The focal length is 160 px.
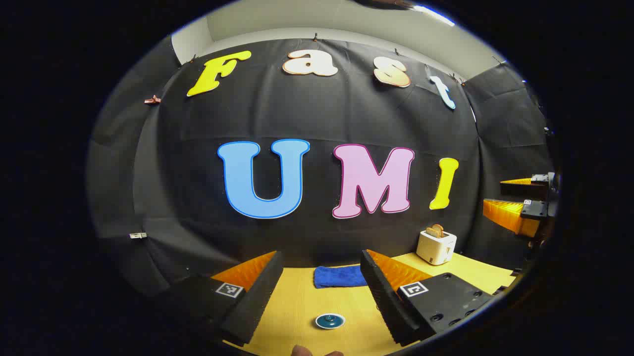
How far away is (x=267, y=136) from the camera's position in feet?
1.77

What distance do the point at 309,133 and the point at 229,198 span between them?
0.41 metres

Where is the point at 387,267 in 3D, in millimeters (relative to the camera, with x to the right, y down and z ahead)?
(54, 75, 97)

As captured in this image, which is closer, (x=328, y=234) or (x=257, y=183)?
(x=257, y=183)

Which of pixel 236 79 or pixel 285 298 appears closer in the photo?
pixel 285 298

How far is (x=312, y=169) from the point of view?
1.860 ft

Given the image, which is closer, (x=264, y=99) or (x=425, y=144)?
(x=264, y=99)

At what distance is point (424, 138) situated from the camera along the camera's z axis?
59.6cm

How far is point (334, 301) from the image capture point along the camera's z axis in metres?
0.42

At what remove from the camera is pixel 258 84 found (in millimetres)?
537

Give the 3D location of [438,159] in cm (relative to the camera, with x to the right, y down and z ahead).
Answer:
(59.1, -12.3, 60.4)

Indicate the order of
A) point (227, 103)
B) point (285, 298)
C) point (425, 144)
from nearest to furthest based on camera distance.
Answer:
point (285, 298), point (227, 103), point (425, 144)

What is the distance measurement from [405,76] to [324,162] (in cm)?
75.2

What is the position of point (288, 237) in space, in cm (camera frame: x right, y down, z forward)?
(-11.8, 25.7, 60.0)

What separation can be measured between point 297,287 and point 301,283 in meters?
0.04

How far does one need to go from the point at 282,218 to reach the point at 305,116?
17.65 inches

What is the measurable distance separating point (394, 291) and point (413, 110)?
82.1 centimetres

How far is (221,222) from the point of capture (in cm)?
54.8

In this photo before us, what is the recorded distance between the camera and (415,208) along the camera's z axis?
0.62 metres

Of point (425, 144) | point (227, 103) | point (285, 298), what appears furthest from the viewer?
point (425, 144)

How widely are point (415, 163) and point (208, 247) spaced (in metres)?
1.04

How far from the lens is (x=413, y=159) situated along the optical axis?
595 millimetres

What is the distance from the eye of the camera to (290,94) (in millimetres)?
553
